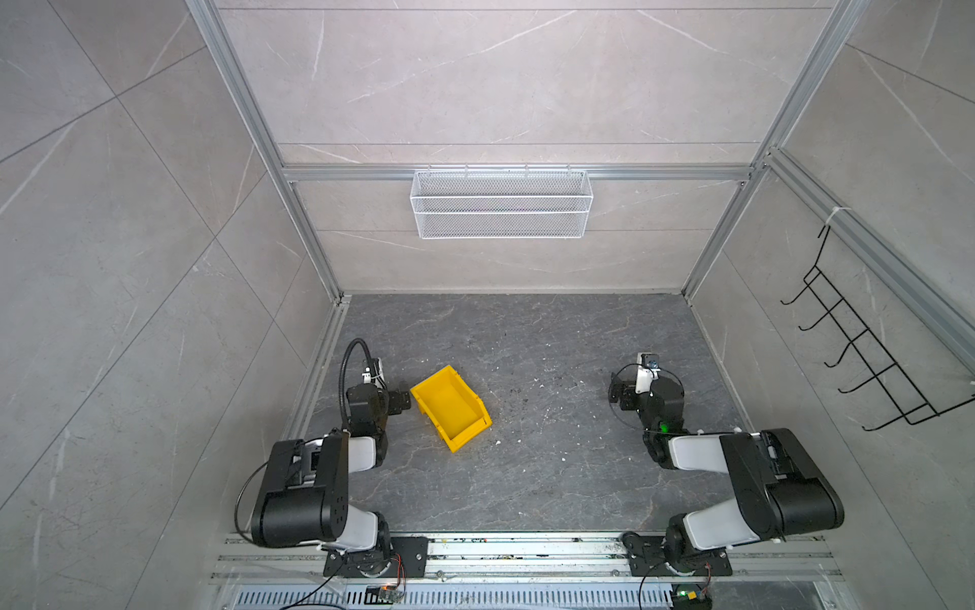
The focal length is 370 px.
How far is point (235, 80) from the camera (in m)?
0.771
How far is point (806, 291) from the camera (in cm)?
79.8
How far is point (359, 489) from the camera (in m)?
0.839
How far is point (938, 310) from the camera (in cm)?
54.8
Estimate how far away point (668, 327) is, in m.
1.152
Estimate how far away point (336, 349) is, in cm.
109.2
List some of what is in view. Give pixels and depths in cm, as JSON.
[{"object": "yellow plastic bin", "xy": [462, 415], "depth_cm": 95.9}, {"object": "white wire mesh basket", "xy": [458, 208], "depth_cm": 90.5}, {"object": "black wire hook rack", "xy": [912, 407], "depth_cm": 59.5}]
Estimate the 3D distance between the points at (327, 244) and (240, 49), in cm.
49.0
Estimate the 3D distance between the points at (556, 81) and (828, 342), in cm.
79.1
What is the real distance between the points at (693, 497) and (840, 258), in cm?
58.4
